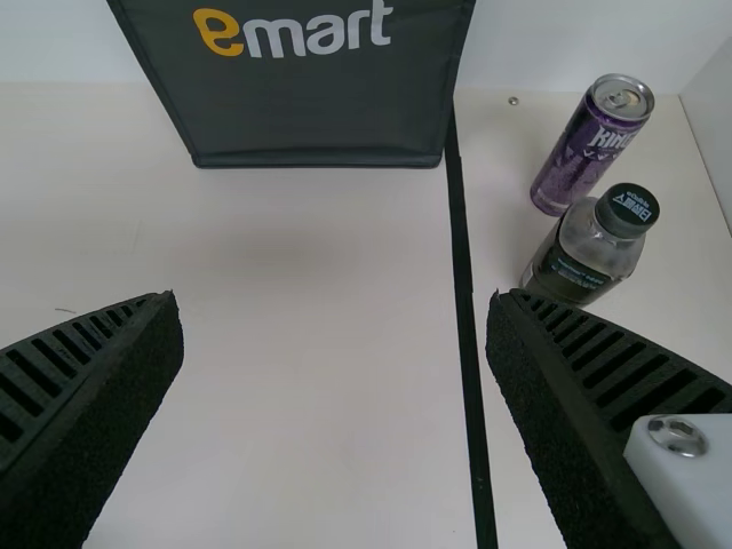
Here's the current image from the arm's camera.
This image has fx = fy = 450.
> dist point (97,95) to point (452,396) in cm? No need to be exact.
57cm
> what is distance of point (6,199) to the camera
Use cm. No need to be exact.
51cm
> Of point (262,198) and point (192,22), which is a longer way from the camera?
Point (262,198)
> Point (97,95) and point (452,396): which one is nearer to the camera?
Point (452,396)
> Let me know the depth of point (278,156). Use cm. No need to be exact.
51cm
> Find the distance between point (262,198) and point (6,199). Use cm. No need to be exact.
29cm
